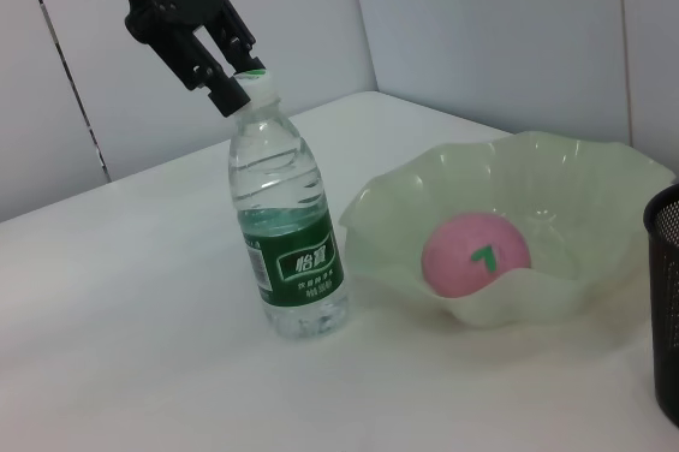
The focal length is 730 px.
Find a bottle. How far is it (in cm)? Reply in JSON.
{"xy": [278, 190], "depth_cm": 45.0}
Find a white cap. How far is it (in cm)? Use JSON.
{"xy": [256, 82], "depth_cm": 43.1}
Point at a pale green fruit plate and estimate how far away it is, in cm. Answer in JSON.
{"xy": [575, 195], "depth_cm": 53.8}
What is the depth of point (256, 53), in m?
0.91
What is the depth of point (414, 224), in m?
0.55
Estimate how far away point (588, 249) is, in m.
0.51
